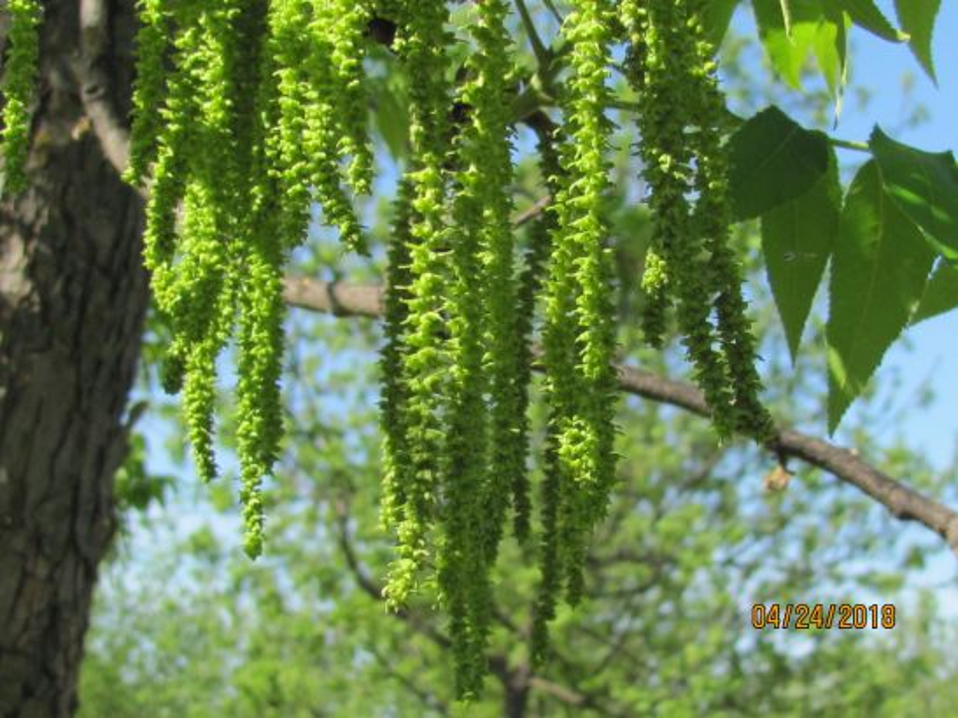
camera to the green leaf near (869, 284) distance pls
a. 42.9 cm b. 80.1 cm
a. 42.9 cm

